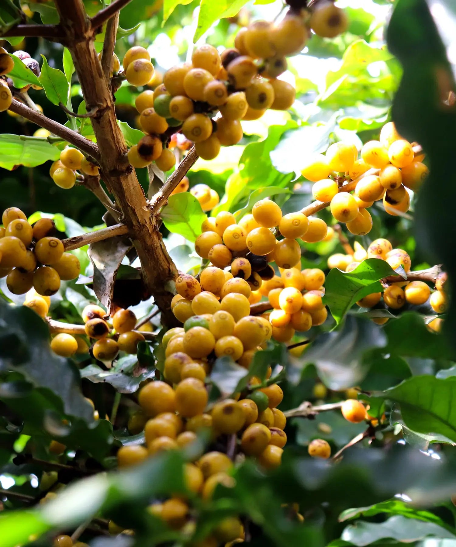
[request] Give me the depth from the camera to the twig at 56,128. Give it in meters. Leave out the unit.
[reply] 0.431
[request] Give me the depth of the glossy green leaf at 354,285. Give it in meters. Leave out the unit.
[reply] 0.449
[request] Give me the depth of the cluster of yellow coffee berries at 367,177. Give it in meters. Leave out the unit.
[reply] 0.445
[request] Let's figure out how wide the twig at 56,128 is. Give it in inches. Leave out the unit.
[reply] 0.2
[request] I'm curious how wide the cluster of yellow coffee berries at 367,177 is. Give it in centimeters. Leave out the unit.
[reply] 6.4
